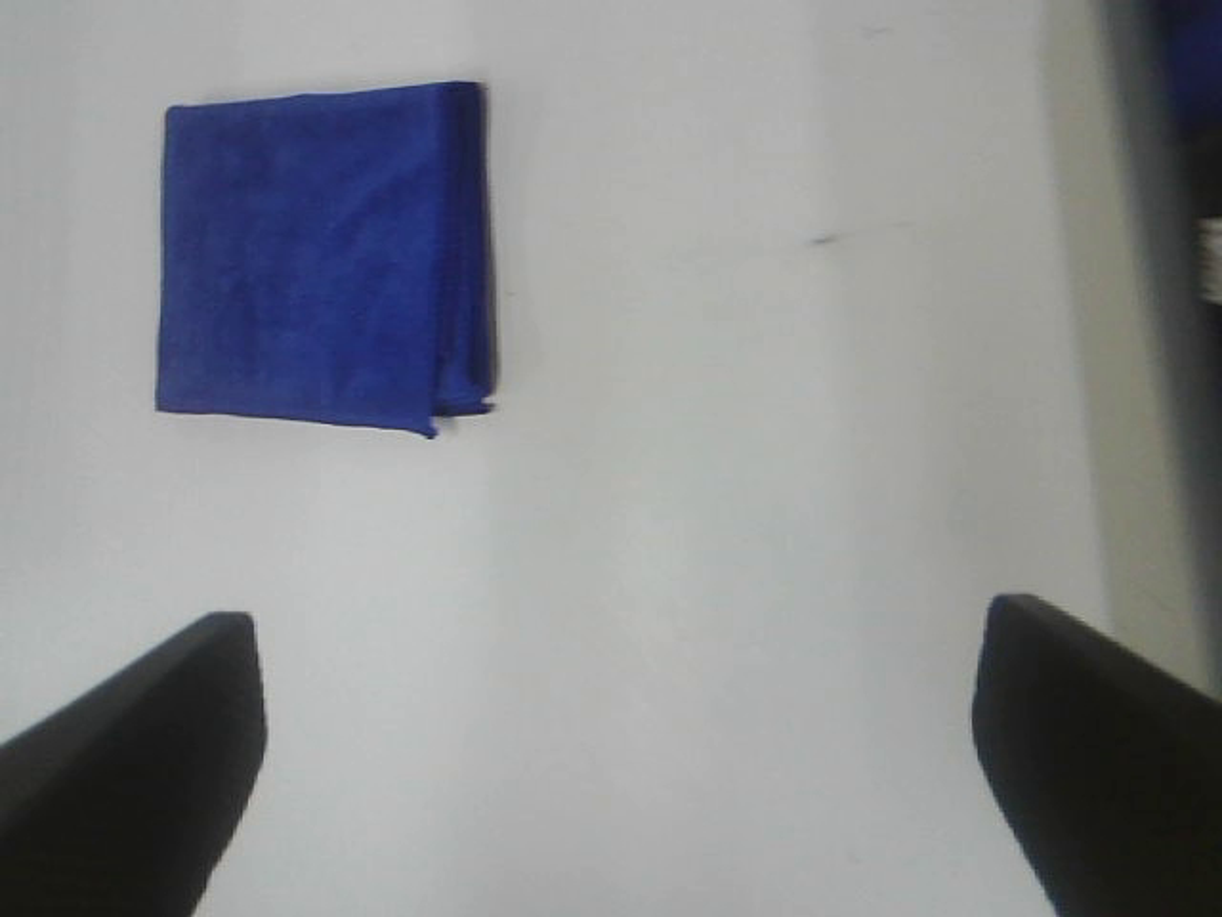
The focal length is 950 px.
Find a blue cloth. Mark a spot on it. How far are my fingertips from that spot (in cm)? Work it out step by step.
Where the fingertips would meet: pixel (612, 674), depth ≈ 12.0 cm
Blue cloth: pixel (325, 218), depth ≈ 45.3 cm
Forward = object depth − fingertip depth = 45.3 − 12.0 = 33.3 cm
Right of the fingertips ≈ -13.5 cm
Down from the fingertips ≈ -12.9 cm
Straight-line distance = √(forward² + right² + down²) = √(33.3² + (-13.5)² + (-12.9)²) = 38.2 cm
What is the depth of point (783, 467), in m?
0.396
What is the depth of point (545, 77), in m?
0.441
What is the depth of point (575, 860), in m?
0.412
